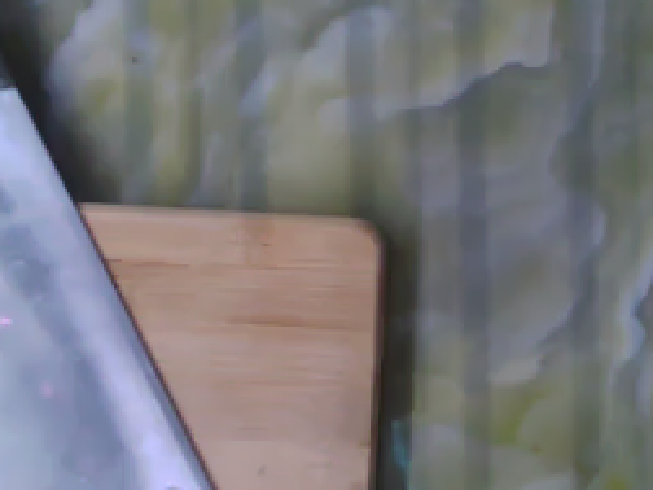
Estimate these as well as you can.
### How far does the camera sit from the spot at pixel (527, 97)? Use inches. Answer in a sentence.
Looking through the camera, the spot at pixel (527, 97) is about 16.4 inches away.

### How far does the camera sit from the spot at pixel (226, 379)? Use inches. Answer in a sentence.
Looking through the camera, the spot at pixel (226, 379) is about 16.3 inches away.

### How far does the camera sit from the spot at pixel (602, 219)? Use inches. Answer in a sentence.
Looking through the camera, the spot at pixel (602, 219) is about 16.3 inches away.

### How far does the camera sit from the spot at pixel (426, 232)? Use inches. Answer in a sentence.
Looking through the camera, the spot at pixel (426, 232) is about 16.6 inches away.

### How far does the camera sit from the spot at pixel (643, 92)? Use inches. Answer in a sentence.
Looking through the camera, the spot at pixel (643, 92) is about 16.3 inches away.

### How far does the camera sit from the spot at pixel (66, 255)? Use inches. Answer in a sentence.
Looking through the camera, the spot at pixel (66, 255) is about 16.5 inches away.

